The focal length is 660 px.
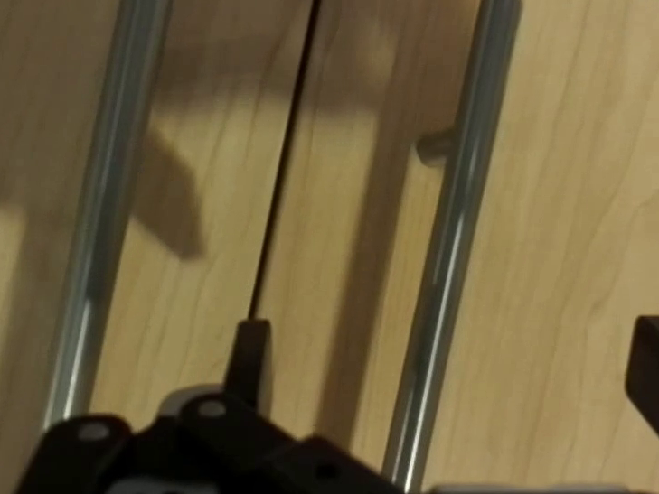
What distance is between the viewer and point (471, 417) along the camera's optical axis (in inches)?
8.57

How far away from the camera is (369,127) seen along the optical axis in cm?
20.8

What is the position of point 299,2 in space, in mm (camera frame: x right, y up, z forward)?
(-9, 73, 202)

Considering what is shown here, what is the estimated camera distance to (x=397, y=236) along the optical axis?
0.211m

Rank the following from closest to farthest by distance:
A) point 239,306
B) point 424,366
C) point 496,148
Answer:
point 424,366
point 239,306
point 496,148

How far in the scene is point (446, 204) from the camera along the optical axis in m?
0.182

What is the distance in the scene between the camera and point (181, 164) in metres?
0.193

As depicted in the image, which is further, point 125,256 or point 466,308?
point 466,308

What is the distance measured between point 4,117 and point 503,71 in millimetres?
135

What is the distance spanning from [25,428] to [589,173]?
19.5cm

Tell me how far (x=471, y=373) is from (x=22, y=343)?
0.450ft

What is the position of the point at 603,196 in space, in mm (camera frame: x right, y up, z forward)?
(95, 17, 230)

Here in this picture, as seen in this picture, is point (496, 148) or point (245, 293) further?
point (496, 148)

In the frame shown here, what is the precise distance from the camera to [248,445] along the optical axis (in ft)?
0.333

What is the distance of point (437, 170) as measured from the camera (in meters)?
0.214

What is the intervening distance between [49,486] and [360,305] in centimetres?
12.6

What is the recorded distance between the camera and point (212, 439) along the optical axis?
0.105 meters

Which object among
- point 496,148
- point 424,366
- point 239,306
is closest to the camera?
point 424,366

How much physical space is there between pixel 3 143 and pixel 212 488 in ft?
0.386

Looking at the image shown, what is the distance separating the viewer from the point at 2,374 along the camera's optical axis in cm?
18.0

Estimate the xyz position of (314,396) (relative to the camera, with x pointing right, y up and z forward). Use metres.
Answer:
(-0.005, -0.046, 0.204)

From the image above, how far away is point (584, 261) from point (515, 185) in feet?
0.121
